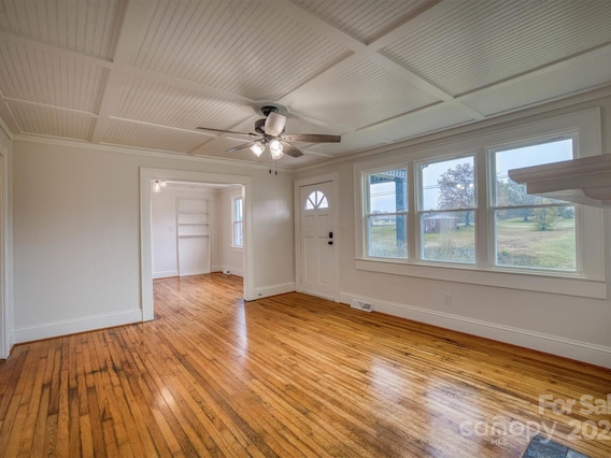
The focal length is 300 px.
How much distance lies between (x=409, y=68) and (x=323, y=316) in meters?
3.26

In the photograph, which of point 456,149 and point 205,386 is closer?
point 205,386

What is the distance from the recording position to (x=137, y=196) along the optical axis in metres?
4.16

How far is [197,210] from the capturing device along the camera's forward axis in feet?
27.3

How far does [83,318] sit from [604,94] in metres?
6.01

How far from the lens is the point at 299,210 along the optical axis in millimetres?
5738

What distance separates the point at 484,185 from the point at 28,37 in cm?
403

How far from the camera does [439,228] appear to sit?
150 inches

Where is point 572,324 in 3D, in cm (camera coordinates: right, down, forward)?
(250, 89, 278)

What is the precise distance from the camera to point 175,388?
8.01 feet

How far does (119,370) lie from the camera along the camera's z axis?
2.78 metres

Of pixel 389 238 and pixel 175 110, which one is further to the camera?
pixel 389 238

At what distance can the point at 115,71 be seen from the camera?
212 centimetres

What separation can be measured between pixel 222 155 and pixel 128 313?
2632 millimetres

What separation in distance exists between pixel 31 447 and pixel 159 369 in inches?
40.2

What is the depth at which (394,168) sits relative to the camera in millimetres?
4246

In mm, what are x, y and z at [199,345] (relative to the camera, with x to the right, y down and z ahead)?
(-1189, 1309, 3324)

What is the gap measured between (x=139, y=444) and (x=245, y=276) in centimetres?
344

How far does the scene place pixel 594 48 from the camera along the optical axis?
2.00 meters

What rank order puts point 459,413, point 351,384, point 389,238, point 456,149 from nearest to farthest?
point 459,413
point 351,384
point 456,149
point 389,238

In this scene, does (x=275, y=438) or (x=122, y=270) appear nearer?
(x=275, y=438)

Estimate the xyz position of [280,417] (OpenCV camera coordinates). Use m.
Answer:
(-0.18, 1.31, 2.05)

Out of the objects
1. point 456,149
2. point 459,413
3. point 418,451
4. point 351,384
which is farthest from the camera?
point 456,149
